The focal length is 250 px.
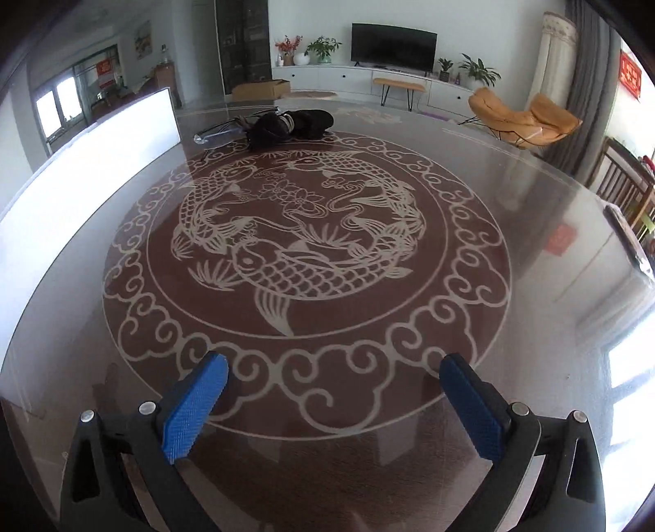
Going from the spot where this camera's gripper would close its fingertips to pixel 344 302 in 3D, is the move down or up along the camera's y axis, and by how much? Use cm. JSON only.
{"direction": "up", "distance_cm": 2.5}

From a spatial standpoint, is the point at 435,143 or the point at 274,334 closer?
the point at 274,334

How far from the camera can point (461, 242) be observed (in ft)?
0.541

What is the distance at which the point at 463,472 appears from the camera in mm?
79

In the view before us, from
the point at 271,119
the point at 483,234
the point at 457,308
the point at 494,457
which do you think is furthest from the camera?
the point at 271,119

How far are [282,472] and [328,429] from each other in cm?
2.9

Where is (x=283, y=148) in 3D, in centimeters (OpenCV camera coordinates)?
(-5.5, -14.8, 25.2)

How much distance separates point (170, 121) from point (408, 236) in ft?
1.231

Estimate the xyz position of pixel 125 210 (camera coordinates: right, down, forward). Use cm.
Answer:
(-22.3, -7.5, 19.6)

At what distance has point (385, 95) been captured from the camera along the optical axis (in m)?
2.045

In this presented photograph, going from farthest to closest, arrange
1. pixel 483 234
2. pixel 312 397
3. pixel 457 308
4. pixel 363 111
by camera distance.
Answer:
pixel 363 111
pixel 483 234
pixel 457 308
pixel 312 397

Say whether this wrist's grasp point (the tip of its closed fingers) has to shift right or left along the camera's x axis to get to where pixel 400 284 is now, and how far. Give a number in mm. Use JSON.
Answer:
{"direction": "right", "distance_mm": 39}

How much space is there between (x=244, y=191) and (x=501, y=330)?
0.722 feet

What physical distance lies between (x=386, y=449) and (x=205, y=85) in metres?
4.894

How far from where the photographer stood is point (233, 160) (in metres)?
0.240

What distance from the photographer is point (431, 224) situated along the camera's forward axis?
17.5cm

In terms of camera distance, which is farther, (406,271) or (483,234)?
(483,234)

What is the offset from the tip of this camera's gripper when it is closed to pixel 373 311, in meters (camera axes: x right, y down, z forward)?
(0.021, -0.020, 0.002)

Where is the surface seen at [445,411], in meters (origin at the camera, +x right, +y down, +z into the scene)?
(0.053, 0.061, 0.098)

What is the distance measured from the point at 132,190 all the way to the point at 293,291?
0.864ft

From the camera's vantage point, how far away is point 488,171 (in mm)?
243

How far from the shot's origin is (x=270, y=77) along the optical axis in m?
2.252

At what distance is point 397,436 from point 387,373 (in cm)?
3.1

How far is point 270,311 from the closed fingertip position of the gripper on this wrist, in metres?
0.039

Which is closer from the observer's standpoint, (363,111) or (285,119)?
(285,119)

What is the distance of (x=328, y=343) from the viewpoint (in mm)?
120

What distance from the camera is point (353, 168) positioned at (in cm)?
22.1
